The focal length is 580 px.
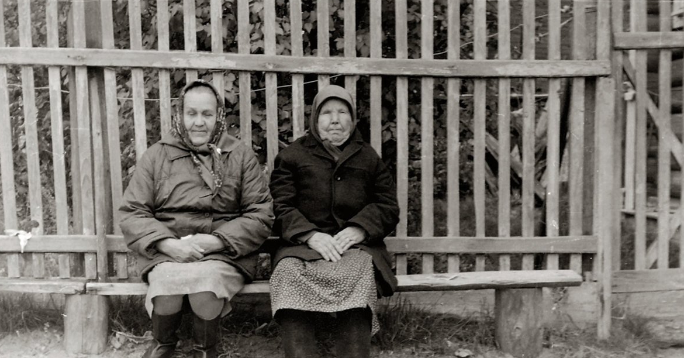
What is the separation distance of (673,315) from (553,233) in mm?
943

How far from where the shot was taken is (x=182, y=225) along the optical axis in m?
3.02

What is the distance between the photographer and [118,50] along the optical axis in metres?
3.26

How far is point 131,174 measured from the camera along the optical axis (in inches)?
154

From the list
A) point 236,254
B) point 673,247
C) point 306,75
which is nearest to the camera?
point 236,254

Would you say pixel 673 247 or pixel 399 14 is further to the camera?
pixel 673 247

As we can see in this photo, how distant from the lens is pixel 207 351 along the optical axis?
2.90m

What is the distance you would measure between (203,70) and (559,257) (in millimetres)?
2394

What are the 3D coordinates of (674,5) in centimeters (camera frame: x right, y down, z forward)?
(261, -136, 458)

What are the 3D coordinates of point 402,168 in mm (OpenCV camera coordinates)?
(352, -63, 3403)

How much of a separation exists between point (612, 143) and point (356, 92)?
5.19ft

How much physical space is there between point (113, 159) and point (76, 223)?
17.3 inches

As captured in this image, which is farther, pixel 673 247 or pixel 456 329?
pixel 673 247

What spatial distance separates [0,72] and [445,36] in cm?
270

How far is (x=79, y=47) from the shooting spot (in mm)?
3275

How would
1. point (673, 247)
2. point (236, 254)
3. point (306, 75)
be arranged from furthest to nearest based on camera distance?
point (673, 247) > point (306, 75) > point (236, 254)

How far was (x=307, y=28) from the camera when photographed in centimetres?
357

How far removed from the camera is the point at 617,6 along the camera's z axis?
3.35m

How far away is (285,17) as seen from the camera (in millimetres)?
3627

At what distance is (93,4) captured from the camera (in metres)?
3.32

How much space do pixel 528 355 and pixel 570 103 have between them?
148cm

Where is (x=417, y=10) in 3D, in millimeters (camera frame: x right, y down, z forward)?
(483, -1084, 3753)

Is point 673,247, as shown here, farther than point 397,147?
Yes
